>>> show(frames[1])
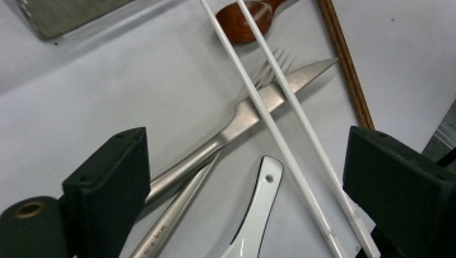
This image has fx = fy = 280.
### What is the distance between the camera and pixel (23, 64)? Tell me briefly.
About 195 millimetres from the camera.

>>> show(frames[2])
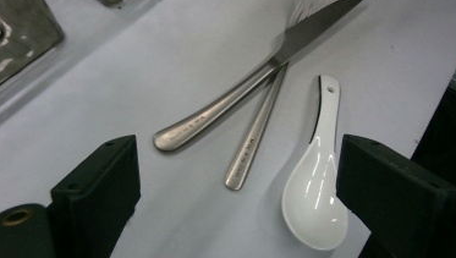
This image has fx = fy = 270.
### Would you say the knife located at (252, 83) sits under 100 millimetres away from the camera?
No

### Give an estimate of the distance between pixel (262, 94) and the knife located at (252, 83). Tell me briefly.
Somewhere around 12 millimetres.

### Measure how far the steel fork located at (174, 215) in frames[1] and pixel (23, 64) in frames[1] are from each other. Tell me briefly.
Straight line: 153 millimetres.

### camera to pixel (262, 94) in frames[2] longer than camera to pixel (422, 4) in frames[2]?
No

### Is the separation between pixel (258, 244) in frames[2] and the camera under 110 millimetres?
No

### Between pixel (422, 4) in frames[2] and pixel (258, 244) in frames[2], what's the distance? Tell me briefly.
Estimated: 283 millimetres.

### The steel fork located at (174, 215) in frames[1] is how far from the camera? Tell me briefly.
175 millimetres from the camera.

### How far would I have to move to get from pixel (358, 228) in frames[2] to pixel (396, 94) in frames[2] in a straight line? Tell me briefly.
Roughly 118 millimetres in a straight line.

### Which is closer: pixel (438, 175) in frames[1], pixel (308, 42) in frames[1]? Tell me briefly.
Pixel (438, 175) in frames[1], I think.

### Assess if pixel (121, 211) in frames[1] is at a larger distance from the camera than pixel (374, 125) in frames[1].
No

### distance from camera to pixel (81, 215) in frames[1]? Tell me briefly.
64 millimetres from the camera.

